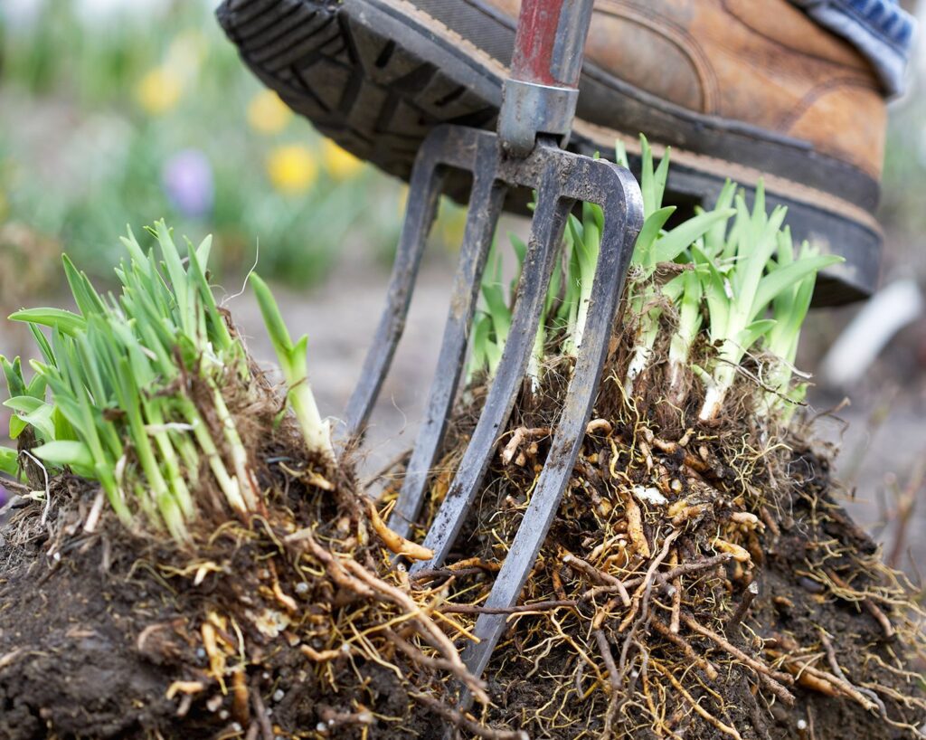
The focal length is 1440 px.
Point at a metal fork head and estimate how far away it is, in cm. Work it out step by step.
Position in the image: (510, 374)
Edges: (469, 667), (540, 145)
Apparent size = √((540 − 469)² + (667 − 145)²) = 527 px
Real size ≈ 23.0 cm
Distance from the camera = focal length × real size / apparent size = 1440 × 23.0 / 527 = 62.8 cm
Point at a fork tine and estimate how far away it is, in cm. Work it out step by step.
Position in the image: (571, 413)
Edges: (481, 672), (629, 176)
Apparent size = √((629 − 481)² + (672 − 176)²) = 518 px
Real size ≈ 21.3 cm
Distance from the camera = focal length × real size / apparent size = 1440 × 21.3 / 518 = 59.2 cm
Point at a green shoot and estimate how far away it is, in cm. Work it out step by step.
Position in the image: (744, 293)
Edges: (705, 419), (761, 185)
Apparent size = √((761 − 705)² + (419 − 185)²) = 241 px
Real size ≈ 10.5 cm
Distance from the camera = focal length × real size / apparent size = 1440 × 10.5 / 241 = 62.7 cm
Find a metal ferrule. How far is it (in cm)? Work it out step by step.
Position in the image: (534, 114)
Edges: (498, 129), (578, 95)
Apparent size = √((578 − 498)² + (129 − 95)²) = 87 px
Real size ≈ 3.8 cm
Distance from the camera = focal length × real size / apparent size = 1440 × 3.8 / 87 = 62.9 cm
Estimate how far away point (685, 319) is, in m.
0.63
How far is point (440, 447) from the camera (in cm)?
69.0
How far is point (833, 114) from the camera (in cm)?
76.6
